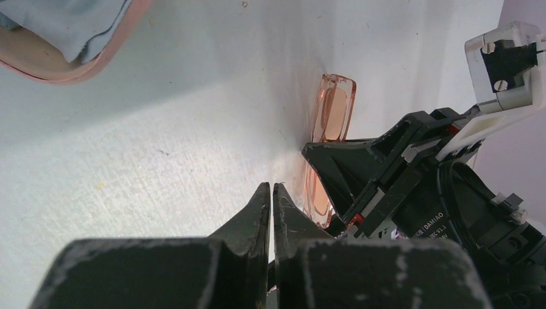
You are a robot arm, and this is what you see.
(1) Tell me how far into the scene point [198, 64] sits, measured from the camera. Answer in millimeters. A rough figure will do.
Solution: 183 mm.
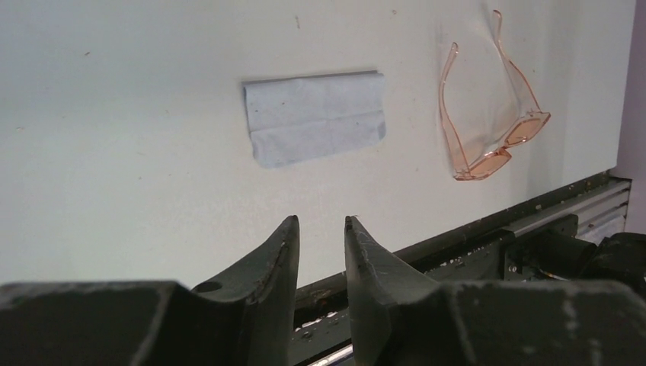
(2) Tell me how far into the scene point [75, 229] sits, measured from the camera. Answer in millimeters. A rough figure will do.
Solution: 221 mm.
